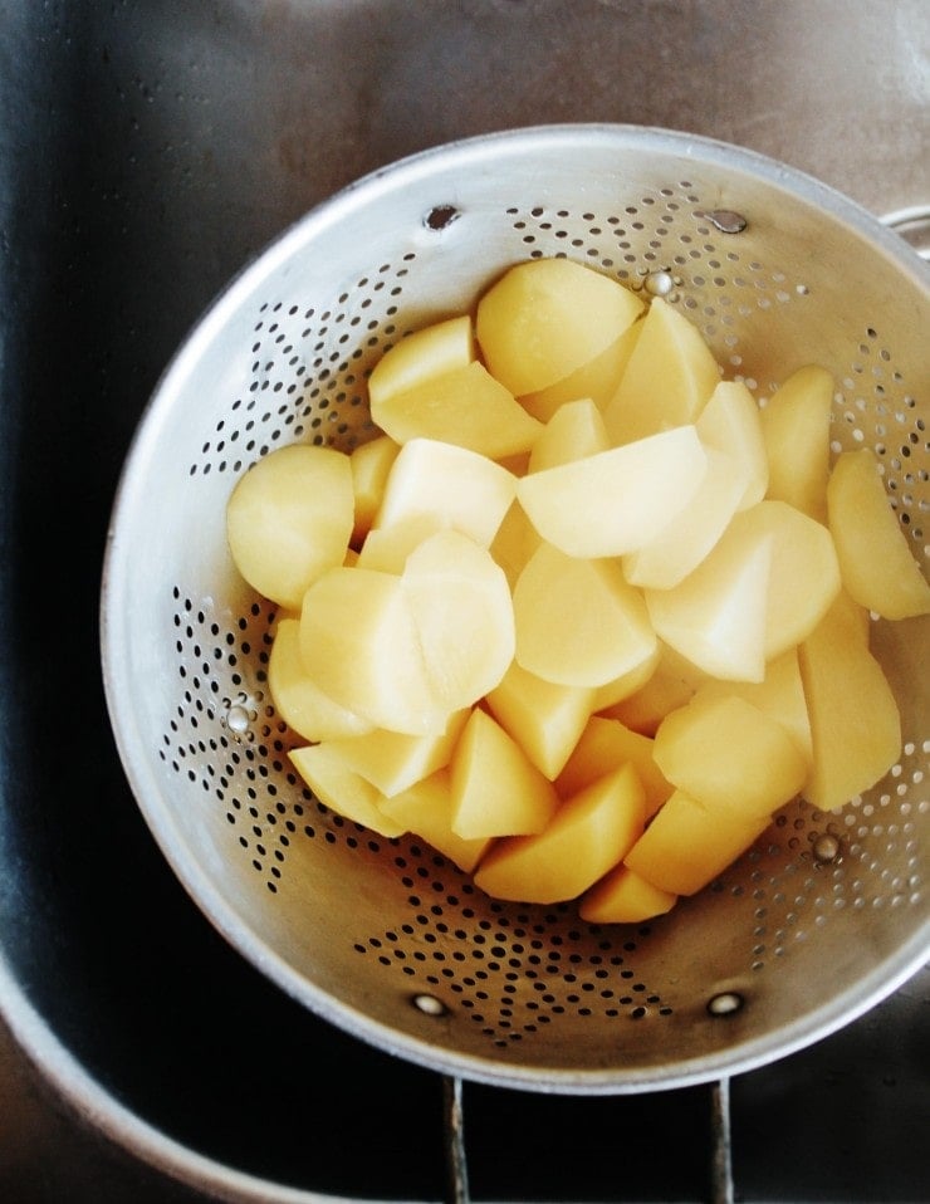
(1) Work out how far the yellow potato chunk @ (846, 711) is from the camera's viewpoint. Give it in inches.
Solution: About 17.0 in from the camera.
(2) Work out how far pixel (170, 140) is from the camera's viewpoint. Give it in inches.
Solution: About 19.5 in from the camera.
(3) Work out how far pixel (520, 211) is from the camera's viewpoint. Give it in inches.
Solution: About 16.9 in from the camera.
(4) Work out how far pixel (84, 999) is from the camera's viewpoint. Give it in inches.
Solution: About 18.2 in from the camera.
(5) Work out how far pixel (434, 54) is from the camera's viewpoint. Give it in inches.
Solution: About 19.5 in from the camera.
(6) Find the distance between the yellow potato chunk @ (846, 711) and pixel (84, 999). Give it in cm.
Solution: Best guess: 21.7 cm.
